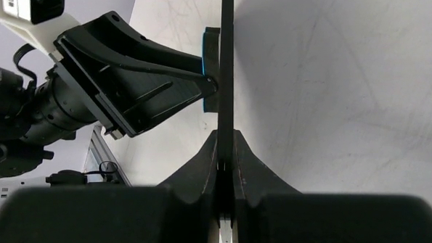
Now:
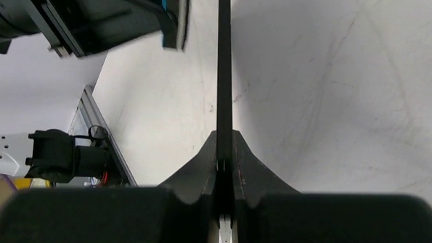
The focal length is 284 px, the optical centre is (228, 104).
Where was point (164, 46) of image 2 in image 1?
moved
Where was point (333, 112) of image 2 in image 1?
[310, 109]
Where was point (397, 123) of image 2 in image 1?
[365, 108]
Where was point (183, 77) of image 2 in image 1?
hidden
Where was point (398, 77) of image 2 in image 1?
[360, 66]
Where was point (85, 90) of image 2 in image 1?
[94, 130]
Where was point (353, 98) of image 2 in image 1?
[325, 92]
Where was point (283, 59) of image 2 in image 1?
[261, 69]
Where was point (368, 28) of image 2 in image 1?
[328, 28]
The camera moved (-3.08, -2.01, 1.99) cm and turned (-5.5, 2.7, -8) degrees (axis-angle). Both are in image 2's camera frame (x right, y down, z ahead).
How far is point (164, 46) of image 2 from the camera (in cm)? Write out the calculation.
In image 1: it moved, so can't triangulate
Depth by eye ≈ 24.4 cm
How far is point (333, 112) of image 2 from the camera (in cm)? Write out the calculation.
In image 1: (310, 109)
Lens distortion: small
Corrected for the turn = (310, 109) rotated by (5.5, -2.7, 8) degrees = (296, 92)
Parallax in x = 296 - 333 = -37 px
Pixels from centre = 296 - 228 = 68 px
Depth = (focal length · move right - pixels from centre · move ahead) / parallax = (284 · (-3.08) - 68 · 1.99) / (-37) = (-874.72 - 135.32) / (-37) = -1010.04 / (-37) = 27.3 cm
